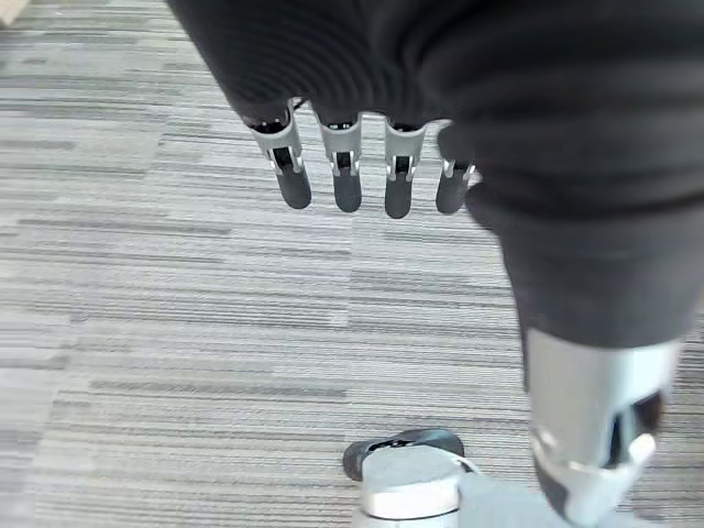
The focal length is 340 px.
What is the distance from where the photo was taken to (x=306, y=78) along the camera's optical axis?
0.251 feet

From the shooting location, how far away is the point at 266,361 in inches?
19.98

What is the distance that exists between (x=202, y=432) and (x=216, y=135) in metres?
0.512

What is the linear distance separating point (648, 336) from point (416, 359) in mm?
469

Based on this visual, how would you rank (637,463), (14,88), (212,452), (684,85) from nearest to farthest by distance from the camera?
(684,85), (637,463), (212,452), (14,88)

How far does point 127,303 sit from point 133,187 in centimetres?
20.7

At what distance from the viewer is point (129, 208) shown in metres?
0.577

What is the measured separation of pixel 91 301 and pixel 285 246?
0.980 feet

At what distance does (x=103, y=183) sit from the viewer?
591 mm

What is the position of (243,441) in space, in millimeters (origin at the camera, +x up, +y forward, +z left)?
(-216, 472, 158)

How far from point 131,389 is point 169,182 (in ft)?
1.132

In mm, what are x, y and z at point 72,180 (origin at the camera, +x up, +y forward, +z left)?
(175, 589, 489)

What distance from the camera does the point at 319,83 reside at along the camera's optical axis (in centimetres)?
7.7

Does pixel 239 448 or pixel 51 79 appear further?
pixel 51 79

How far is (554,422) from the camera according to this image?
77 mm

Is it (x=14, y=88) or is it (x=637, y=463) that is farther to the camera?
(x=14, y=88)

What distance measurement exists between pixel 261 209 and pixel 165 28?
0.525 meters

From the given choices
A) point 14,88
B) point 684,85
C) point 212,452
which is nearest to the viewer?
point 684,85

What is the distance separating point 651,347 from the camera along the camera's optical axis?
62 millimetres

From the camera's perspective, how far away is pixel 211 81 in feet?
2.285

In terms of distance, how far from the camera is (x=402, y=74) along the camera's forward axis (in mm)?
69

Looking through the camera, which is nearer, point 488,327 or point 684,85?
point 684,85

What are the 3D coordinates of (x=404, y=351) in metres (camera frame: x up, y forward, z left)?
(-0.102, 0.520, -0.068)
